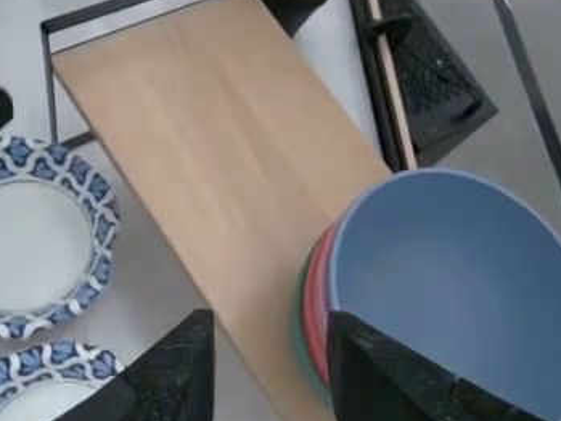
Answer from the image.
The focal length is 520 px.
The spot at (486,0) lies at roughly 235 centimetres from the camera.
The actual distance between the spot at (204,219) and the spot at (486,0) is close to 234 centimetres.
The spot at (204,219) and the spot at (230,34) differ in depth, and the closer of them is the spot at (204,219).
